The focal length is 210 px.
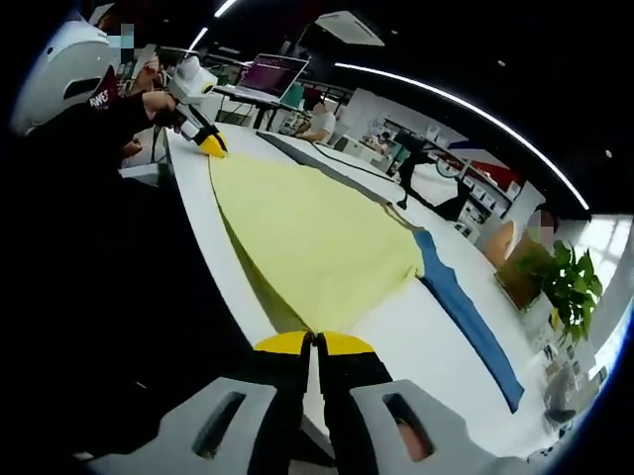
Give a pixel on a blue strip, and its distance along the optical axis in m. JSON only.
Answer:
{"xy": [467, 312], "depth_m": 0.264}

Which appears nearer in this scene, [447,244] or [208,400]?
[208,400]

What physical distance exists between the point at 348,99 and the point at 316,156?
663.0cm

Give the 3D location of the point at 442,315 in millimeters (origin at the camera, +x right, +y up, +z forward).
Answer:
(175, -108, 234)

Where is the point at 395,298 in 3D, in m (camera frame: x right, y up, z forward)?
(0.094, -0.072, 0.223)

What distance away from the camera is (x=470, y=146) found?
379.0 centimetres

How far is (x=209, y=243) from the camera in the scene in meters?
0.169

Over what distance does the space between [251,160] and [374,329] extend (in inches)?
13.95

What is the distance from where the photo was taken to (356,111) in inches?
222.71

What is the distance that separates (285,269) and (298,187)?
207mm

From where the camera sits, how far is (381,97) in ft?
16.647

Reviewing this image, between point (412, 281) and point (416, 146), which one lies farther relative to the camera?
point (416, 146)

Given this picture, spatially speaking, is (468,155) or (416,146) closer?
(416,146)

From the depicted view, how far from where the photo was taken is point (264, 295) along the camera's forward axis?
0.503ft

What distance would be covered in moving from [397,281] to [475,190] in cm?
505.9

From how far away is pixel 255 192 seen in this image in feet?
0.909

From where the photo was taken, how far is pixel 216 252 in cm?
16.5

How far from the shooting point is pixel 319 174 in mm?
471
